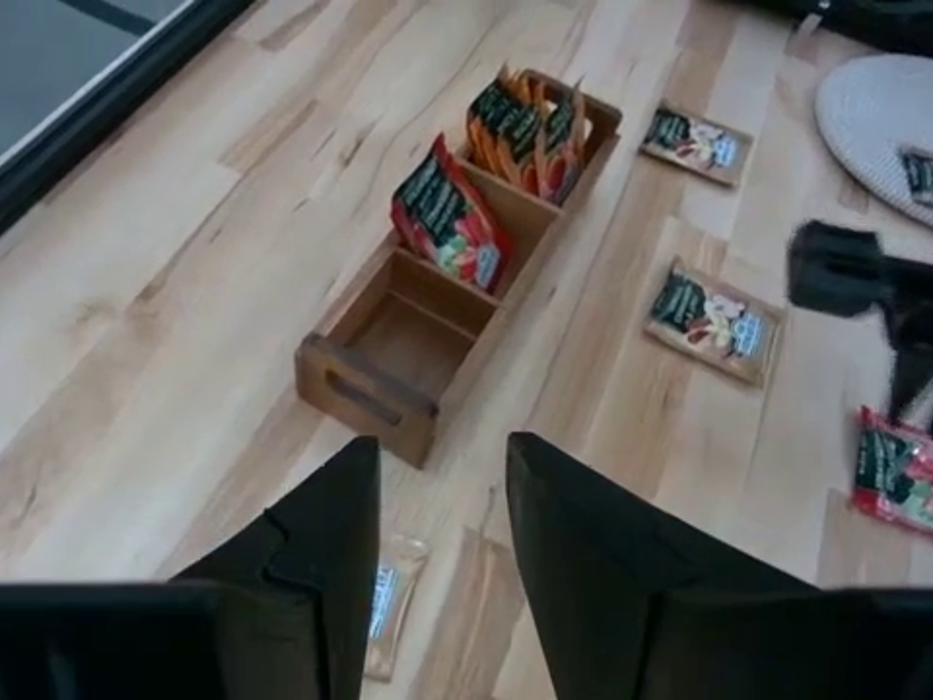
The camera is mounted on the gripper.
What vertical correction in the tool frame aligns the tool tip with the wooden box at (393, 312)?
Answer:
down: 45 millimeters
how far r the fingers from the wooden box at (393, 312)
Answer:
~259 millimeters
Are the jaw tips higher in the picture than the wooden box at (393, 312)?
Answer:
no
